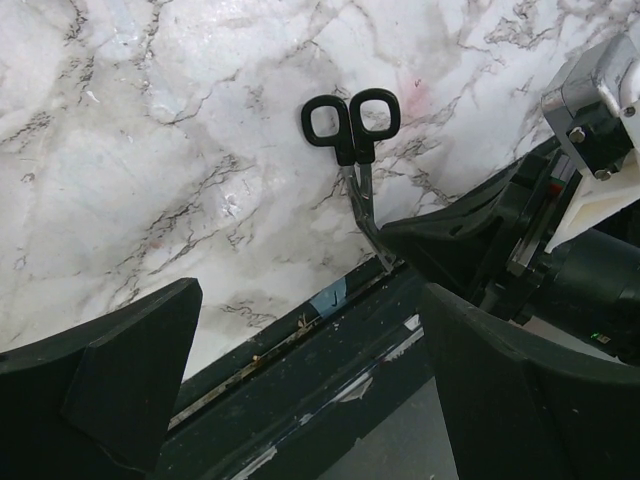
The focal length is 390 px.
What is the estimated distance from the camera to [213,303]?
255mm

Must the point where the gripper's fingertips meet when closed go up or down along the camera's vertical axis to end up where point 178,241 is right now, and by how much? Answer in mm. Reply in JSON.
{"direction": "up", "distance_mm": 21}

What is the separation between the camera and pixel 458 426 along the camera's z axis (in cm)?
10.7

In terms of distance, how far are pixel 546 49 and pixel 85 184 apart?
396 millimetres

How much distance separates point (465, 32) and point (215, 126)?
0.216 metres

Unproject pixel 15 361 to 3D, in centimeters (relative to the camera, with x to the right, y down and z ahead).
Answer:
(-5.8, 2.2, 7.3)

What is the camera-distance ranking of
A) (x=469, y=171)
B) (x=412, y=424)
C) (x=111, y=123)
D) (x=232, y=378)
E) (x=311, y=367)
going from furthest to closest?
1. (x=412, y=424)
2. (x=469, y=171)
3. (x=311, y=367)
4. (x=232, y=378)
5. (x=111, y=123)

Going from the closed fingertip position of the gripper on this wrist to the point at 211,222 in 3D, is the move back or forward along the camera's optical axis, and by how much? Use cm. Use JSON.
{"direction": "forward", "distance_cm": 9.2}

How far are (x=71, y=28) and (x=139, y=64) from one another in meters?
0.032

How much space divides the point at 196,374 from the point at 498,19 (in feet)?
1.195

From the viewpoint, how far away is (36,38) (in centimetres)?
18.1

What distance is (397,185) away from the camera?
30.8cm

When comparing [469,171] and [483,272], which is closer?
[483,272]

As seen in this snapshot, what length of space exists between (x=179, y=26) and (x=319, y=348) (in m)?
0.235

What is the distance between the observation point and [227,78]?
0.743ft

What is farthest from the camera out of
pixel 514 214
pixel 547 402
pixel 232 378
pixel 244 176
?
pixel 232 378

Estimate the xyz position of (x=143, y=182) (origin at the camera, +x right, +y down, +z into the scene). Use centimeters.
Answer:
(-10.0, -3.5, 21.7)

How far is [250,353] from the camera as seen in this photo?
29.6cm

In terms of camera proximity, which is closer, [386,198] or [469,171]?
[386,198]

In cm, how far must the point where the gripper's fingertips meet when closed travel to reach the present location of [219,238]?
11.6

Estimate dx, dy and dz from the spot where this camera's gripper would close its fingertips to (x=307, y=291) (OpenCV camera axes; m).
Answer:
(-0.005, 0.016, 0.139)

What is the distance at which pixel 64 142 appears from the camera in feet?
0.640

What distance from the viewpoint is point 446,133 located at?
32.1cm

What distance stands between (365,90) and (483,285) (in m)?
0.146

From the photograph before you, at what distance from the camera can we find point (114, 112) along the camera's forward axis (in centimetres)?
20.3

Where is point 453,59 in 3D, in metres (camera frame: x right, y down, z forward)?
(0.103, -0.146, 0.307)

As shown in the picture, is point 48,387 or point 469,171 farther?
point 469,171
